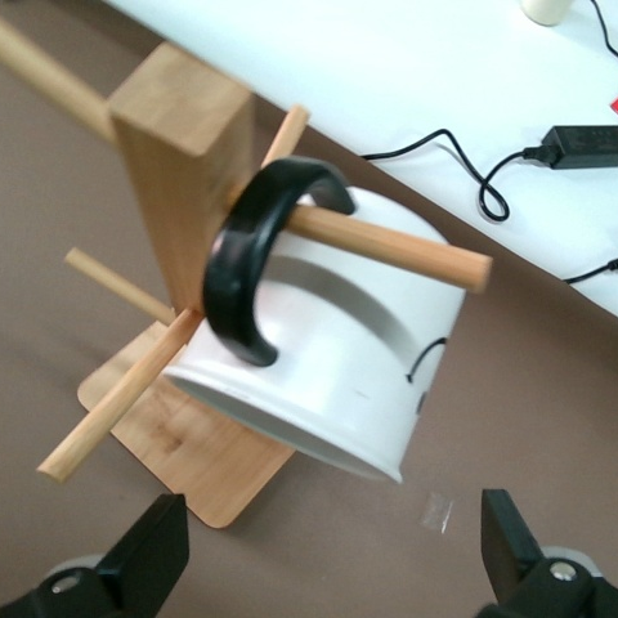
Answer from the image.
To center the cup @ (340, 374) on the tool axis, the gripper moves 0.2 cm right and 4.5 cm up.
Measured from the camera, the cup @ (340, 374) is 15.1 cm away.
